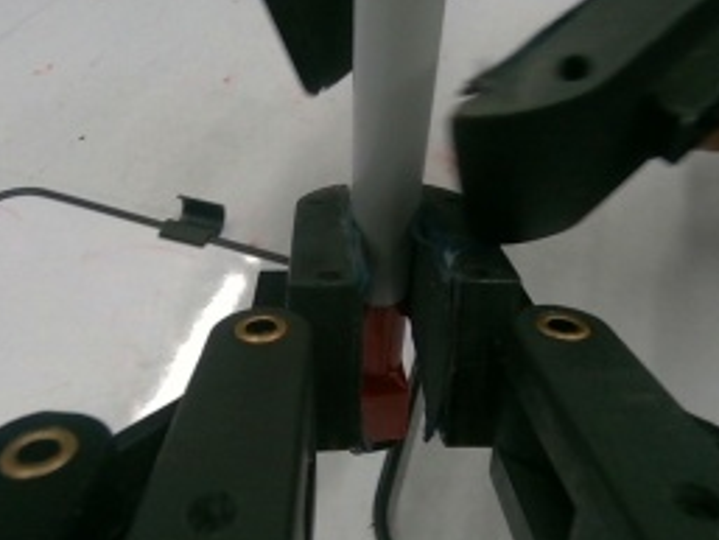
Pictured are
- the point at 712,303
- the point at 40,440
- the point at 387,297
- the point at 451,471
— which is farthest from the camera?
the point at 712,303

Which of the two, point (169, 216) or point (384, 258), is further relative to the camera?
point (169, 216)

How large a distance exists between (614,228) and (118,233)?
0.177 m

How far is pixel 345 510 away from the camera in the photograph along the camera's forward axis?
14.8 centimetres

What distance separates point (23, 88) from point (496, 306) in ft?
0.830

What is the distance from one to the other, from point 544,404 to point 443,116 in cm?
21.3

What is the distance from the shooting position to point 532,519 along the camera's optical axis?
0.075 m

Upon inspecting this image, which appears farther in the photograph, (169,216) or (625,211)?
(625,211)

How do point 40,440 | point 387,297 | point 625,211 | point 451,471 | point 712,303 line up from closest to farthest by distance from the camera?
point 40,440
point 387,297
point 451,471
point 712,303
point 625,211

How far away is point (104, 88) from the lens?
10.32 inches

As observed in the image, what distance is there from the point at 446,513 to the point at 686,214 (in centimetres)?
15.7

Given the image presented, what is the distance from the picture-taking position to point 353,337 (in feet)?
0.271

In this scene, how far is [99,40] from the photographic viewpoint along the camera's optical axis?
0.288 metres

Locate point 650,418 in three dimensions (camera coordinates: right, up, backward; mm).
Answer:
(30, -15, -62)

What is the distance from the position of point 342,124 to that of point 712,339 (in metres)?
0.158

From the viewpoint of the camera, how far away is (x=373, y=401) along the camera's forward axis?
0.110 metres

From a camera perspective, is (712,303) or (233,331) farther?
(712,303)

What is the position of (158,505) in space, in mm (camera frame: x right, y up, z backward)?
(-17, -20, -51)

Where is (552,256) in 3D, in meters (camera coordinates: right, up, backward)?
(0.068, 0.005, -0.215)

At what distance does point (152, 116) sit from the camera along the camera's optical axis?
9.91 inches

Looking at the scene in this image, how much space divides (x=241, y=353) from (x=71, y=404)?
0.366 feet

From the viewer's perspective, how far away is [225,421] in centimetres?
6.1

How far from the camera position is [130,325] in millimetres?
178
